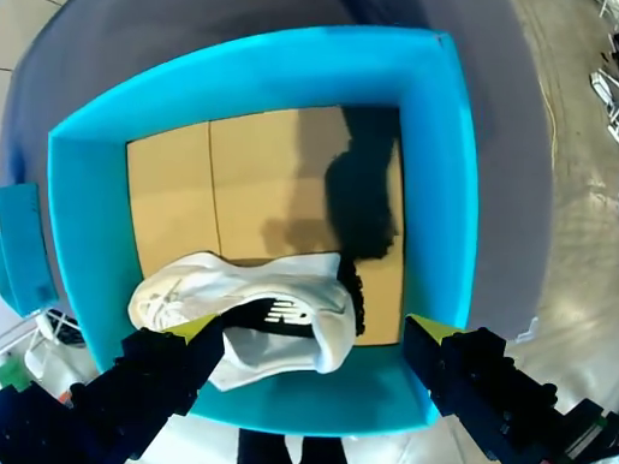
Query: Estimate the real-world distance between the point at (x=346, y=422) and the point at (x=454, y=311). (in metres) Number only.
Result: 0.134
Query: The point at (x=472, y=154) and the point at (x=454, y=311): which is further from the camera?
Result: point at (x=454, y=311)
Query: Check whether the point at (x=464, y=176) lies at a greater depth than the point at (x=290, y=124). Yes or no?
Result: No
